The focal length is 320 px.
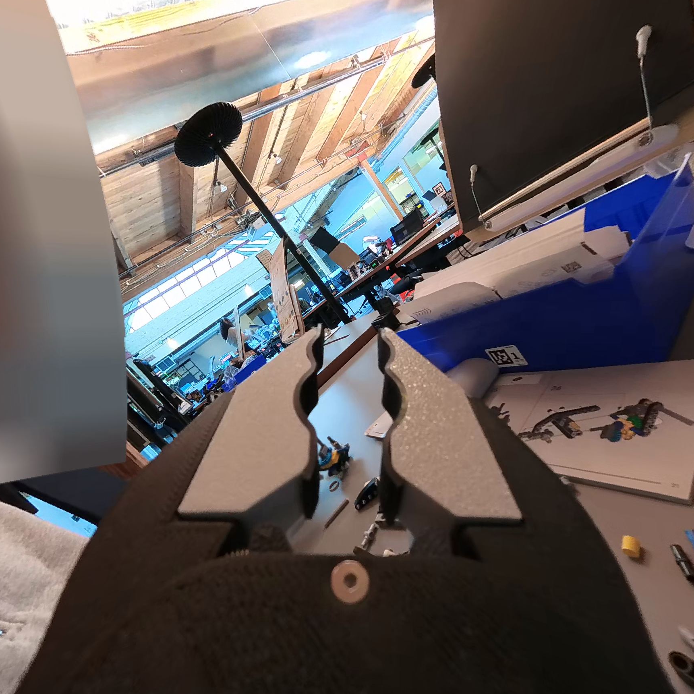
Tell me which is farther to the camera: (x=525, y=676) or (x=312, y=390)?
(x=312, y=390)

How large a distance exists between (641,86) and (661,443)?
33.2 centimetres

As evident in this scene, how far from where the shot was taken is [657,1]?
28.9 cm

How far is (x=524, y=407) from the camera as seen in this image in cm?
31.6

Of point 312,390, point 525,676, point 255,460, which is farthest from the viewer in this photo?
point 312,390

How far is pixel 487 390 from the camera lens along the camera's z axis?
381 millimetres

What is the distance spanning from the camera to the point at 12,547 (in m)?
0.26

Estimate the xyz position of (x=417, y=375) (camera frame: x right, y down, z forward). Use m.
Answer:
(0.023, 0.009, 0.101)

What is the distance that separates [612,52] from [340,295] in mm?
3215

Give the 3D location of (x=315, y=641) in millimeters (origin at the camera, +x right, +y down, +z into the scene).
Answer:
(-4, 40, 43)

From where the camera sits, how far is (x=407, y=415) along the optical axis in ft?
0.28

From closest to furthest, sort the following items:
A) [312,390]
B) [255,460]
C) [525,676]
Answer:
[525,676] < [255,460] < [312,390]

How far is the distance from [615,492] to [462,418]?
20.3 centimetres

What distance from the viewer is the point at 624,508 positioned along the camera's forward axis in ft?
0.63

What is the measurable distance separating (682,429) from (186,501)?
289mm

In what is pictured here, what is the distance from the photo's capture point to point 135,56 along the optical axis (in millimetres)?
2213

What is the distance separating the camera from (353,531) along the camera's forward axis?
33.5 centimetres

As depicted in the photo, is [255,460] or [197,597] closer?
[197,597]

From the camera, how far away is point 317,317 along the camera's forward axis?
497.8 cm

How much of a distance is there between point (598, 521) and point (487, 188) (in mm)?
447

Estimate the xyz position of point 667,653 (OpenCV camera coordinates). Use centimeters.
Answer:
(14.1, 13.5, 13.5)

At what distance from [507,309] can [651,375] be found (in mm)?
121
